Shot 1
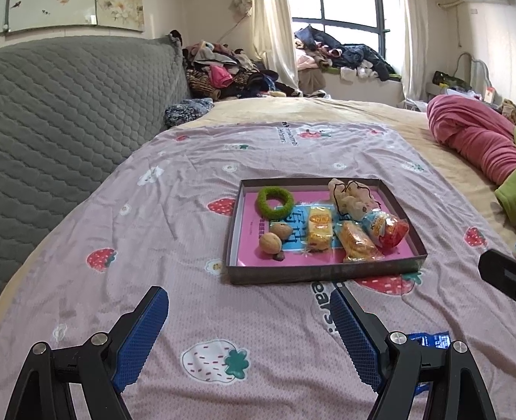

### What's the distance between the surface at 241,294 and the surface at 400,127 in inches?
42 inches

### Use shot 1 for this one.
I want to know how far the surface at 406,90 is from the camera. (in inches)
87 inches

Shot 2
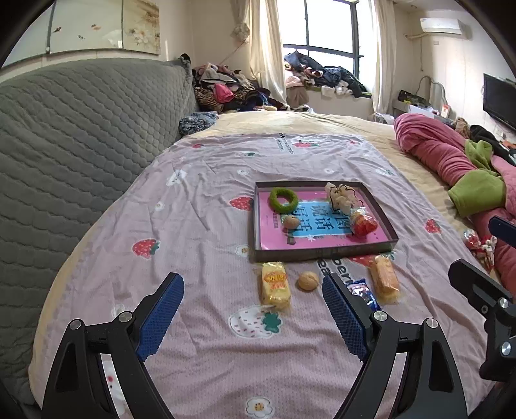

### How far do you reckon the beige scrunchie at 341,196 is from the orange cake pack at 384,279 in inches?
9 inches

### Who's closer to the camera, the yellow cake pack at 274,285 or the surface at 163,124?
the yellow cake pack at 274,285

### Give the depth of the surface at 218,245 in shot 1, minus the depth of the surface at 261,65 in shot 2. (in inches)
-61 inches

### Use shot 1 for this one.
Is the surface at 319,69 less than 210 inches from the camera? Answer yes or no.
yes

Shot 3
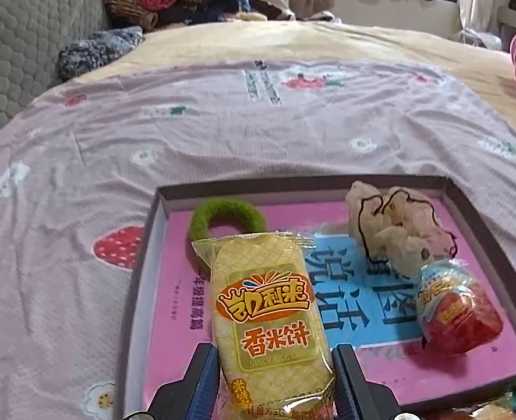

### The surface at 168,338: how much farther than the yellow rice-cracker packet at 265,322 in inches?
5 inches

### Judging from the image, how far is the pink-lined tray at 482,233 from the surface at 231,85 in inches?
20 inches

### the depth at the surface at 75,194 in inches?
15 inches

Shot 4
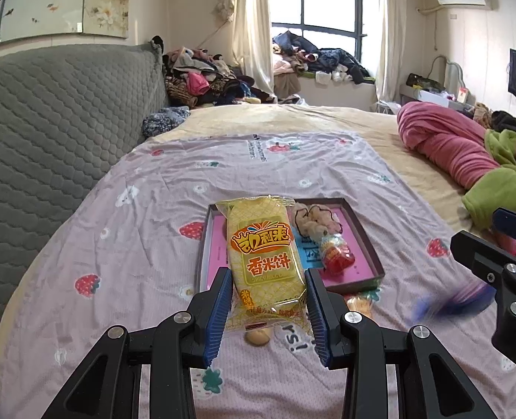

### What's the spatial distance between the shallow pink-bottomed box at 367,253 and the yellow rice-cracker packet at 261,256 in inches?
13 inches

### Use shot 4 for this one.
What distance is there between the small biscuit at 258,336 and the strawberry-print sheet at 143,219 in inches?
15 inches

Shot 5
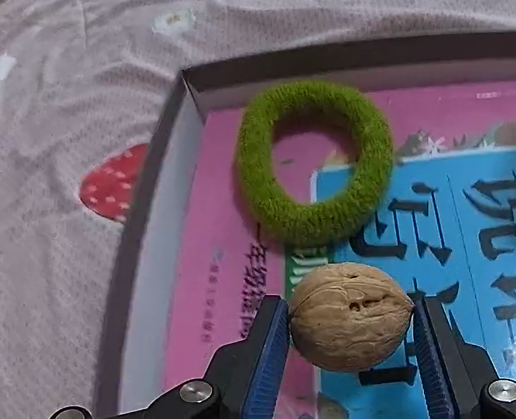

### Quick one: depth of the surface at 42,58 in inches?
14 inches

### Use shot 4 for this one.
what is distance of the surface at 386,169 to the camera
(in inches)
26 inches

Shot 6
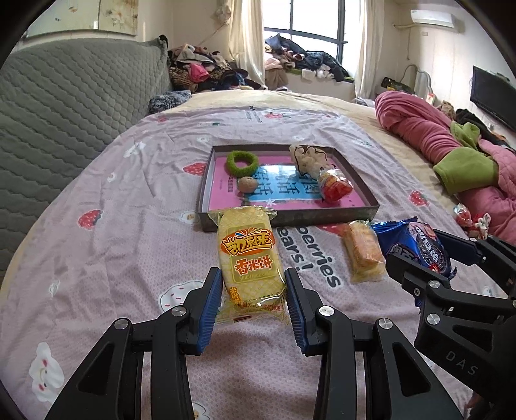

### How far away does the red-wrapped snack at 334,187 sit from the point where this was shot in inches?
12 inches

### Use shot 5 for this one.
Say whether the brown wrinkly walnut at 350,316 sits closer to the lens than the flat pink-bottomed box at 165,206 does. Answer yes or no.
yes

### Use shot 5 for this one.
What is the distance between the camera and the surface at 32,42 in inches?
15 inches

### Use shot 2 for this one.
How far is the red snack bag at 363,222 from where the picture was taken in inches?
14 inches

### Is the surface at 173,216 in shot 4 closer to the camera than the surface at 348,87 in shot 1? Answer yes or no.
yes

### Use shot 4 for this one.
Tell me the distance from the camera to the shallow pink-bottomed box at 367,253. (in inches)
16 inches

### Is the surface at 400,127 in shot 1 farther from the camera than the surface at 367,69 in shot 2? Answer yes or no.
no

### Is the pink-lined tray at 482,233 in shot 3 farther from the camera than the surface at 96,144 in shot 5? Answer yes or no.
yes

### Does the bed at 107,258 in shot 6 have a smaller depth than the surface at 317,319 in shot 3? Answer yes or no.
no

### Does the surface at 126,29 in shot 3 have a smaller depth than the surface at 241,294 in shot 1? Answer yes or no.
no

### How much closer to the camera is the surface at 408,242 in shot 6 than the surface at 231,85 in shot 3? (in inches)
21 inches

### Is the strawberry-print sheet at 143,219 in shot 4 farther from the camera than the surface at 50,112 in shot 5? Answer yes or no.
yes

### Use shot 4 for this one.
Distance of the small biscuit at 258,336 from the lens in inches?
11 inches

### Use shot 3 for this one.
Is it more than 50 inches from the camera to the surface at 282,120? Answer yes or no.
no

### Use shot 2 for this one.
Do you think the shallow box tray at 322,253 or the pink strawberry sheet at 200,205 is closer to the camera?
the shallow box tray

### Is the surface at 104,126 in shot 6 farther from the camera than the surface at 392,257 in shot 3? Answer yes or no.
yes

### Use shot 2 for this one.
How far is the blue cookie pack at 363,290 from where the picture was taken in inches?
11 inches

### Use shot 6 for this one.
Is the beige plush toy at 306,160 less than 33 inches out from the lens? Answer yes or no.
yes

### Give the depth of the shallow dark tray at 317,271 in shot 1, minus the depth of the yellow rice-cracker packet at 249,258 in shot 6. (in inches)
7 inches

